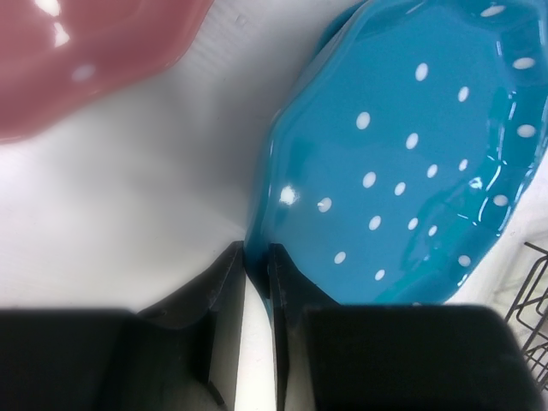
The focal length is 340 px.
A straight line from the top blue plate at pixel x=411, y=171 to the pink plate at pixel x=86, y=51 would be 7.1 inches long.
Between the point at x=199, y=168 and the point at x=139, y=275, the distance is 2.8 inches.
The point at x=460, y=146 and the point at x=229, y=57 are 6.2 inches apart.
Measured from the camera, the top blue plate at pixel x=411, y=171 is 8.2 inches away.
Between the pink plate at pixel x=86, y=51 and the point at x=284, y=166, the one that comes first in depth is the pink plate at pixel x=86, y=51.
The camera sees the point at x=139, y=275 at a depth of 7.3 inches.
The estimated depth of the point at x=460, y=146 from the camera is 8.4 inches.
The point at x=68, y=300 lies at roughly 7.0 inches from the camera.
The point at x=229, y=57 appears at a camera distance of 5.7 inches.
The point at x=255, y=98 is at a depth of 6.2 inches.
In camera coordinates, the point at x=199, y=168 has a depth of 6.5 inches.
